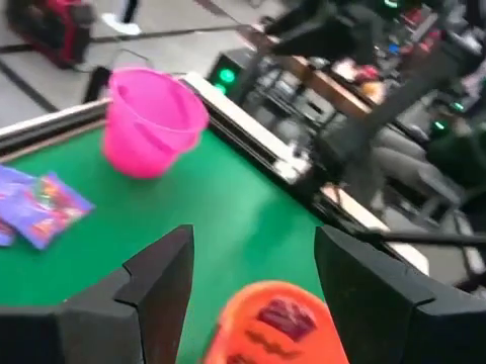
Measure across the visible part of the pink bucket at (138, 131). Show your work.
Actual span ≈ 16.8 cm
Edge pixels: (150, 177), (161, 74)
Span in the image = √((161 - 150)² + (177 - 74)²) = 104 px
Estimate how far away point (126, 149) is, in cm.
46.7
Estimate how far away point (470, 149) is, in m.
1.61
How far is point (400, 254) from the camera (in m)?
0.73
